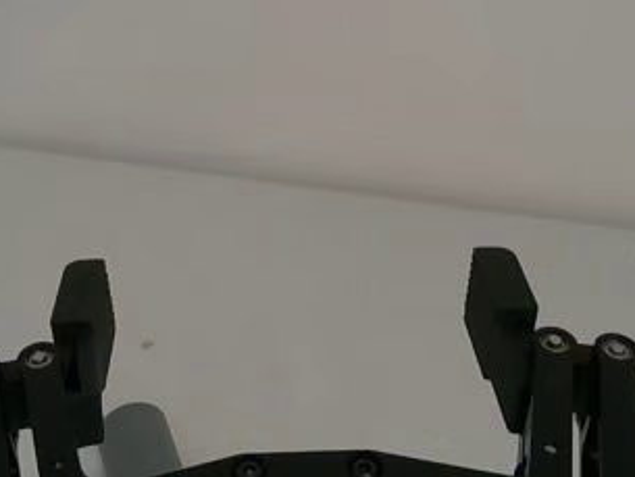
How far off is the spot at pixel (184, 396) from whoever took this picture? I need it in centimetres. Round it. Digits only. 33
Please estimate how far the spot at pixel (40, 267) lies from the spot at pixel (513, 455). I need it in centimetres. Round it. Digits only. 23
Need depth of the spot at pixel (198, 236) from the camera. I need it in centimetres. Round it. Digits only. 42
In the actual world, the spot at pixel (184, 396) is how far from the spot at pixel (240, 240)? I need it in centimetres. Round it. Digits only. 11
